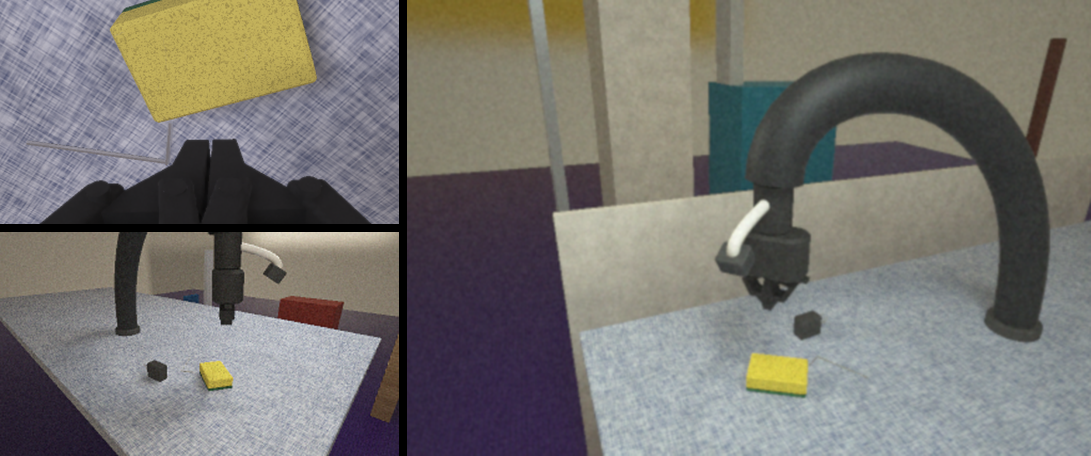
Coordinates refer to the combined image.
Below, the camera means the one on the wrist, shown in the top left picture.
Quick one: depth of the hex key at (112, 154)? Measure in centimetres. Close to 28.8 centimetres.
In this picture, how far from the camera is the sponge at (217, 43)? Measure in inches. The depth is 8.4 inches.
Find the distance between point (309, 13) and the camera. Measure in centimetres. Roughly 22.9 centimetres from the viewpoint.
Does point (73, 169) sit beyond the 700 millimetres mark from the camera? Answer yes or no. no
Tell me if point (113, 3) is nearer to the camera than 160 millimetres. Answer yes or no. no
